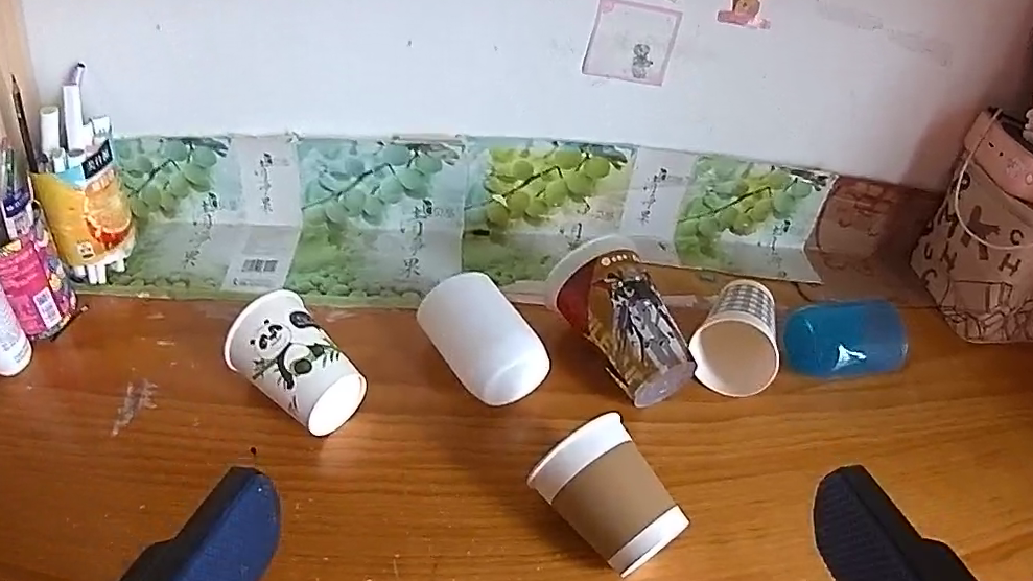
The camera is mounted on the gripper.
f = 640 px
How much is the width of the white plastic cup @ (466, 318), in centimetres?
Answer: 6.4 centimetres
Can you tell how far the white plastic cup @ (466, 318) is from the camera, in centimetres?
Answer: 45.6 centimetres
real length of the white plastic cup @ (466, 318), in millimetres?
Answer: 104 millimetres
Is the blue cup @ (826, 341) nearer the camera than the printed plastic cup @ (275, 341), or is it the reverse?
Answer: The printed plastic cup
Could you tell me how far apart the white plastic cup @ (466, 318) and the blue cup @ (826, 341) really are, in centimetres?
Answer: 29.9 centimetres
